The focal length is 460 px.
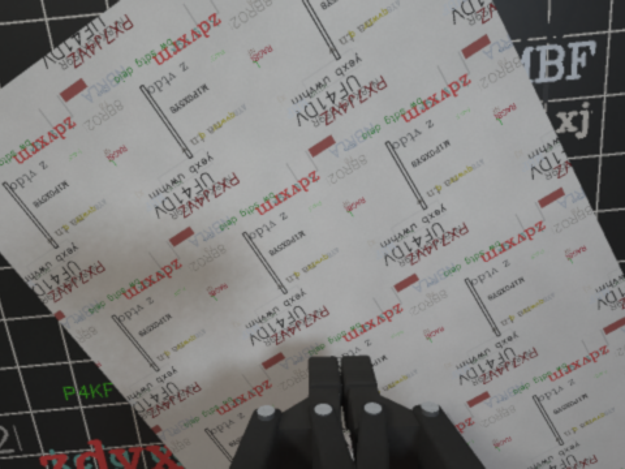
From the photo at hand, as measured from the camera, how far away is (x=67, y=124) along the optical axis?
171mm

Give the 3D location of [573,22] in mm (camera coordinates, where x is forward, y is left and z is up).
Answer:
(167, -95, 77)

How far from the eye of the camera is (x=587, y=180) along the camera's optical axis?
0.183 m

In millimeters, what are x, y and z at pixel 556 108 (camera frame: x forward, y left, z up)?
(175, -93, 48)

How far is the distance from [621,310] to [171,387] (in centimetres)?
19.8

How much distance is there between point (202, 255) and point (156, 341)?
0.145ft

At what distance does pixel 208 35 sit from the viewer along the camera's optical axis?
0.164 metres

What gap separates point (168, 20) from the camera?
0.534ft

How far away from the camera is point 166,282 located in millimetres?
188

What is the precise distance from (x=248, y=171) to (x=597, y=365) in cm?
17.4

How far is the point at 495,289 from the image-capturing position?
193 millimetres

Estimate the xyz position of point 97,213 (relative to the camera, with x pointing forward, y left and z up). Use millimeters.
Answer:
(180, 85, 8)

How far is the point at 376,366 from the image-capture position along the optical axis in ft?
0.659

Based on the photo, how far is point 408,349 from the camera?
0.654 feet

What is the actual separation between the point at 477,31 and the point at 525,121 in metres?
0.038

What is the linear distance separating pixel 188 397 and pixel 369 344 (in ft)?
0.274

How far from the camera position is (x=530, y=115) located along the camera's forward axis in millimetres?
175
